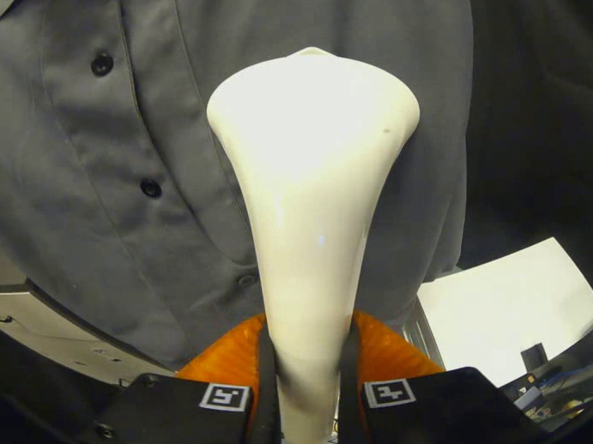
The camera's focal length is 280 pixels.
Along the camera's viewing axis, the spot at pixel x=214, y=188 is 173 millimeters out.
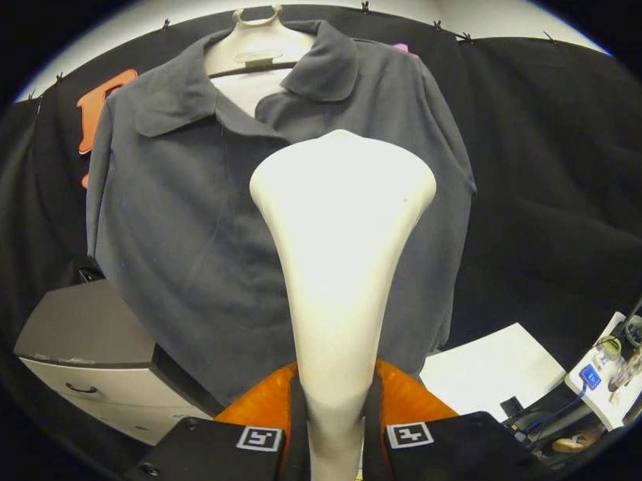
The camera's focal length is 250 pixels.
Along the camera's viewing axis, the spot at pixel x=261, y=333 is 285 millimeters out.
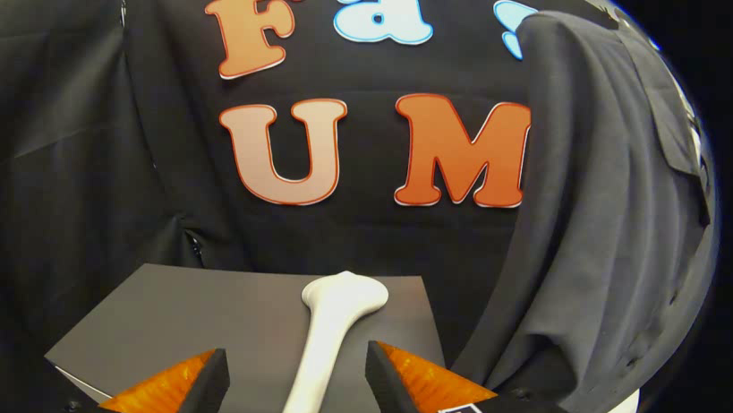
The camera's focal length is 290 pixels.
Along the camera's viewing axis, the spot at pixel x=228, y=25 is 577 millimeters out.
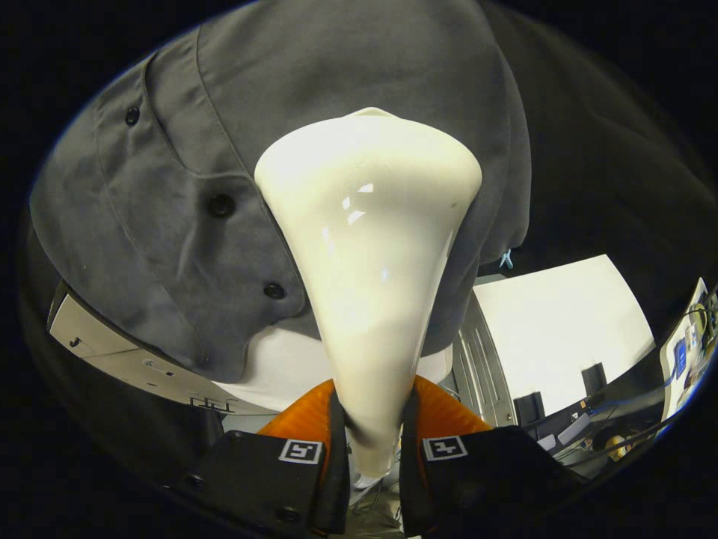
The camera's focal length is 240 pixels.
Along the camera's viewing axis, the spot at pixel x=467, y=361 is 663 millimeters out.
